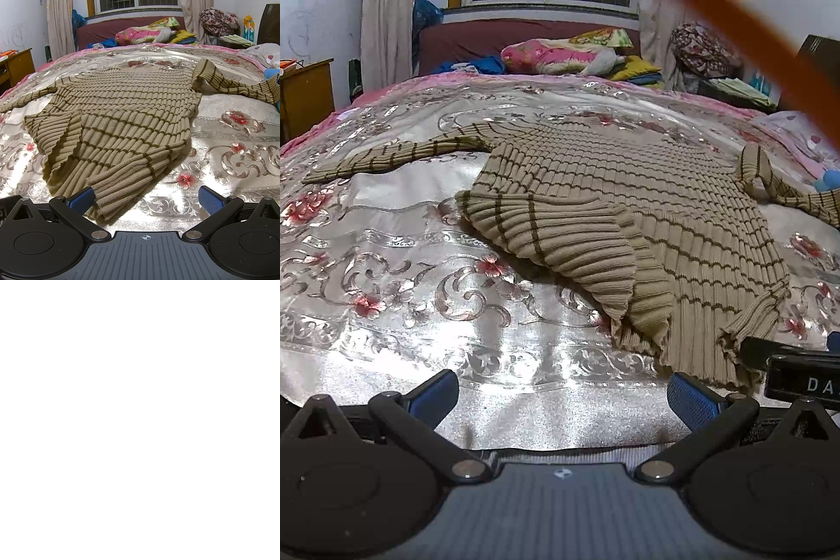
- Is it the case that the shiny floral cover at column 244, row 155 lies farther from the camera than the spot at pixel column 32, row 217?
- yep
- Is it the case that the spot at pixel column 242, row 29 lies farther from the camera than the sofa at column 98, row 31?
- nope
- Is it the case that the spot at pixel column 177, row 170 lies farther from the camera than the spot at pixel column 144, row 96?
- nope
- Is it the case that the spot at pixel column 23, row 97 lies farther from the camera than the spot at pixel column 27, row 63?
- nope
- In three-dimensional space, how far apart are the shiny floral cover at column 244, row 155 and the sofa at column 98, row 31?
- 2459 mm
